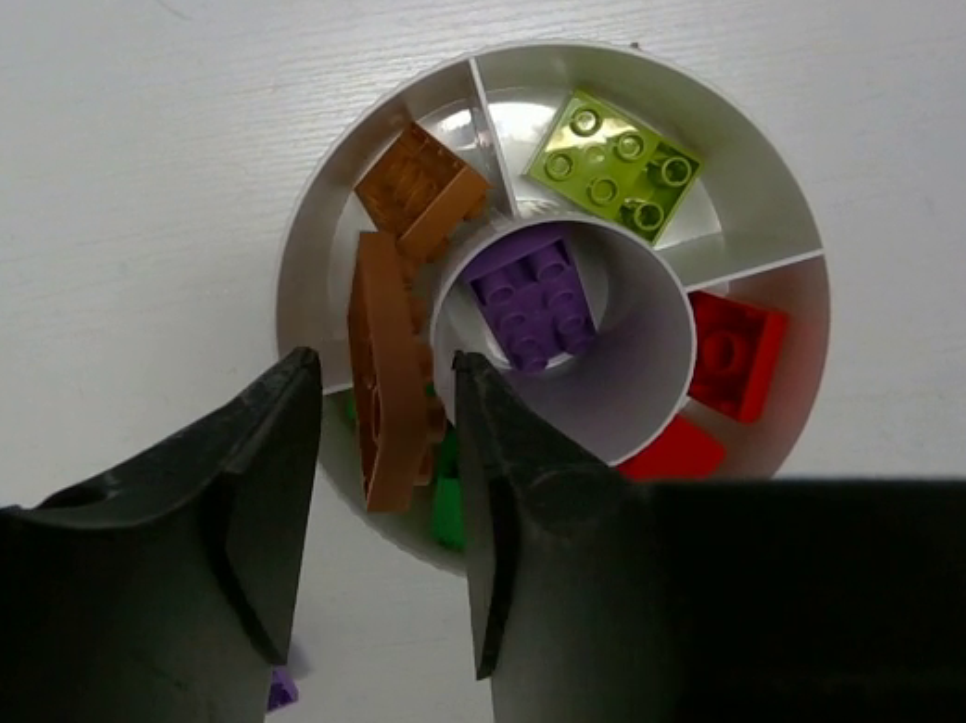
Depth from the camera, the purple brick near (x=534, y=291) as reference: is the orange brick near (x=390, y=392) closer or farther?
closer

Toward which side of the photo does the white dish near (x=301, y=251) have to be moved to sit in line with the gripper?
right

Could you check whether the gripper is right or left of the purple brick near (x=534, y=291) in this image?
left

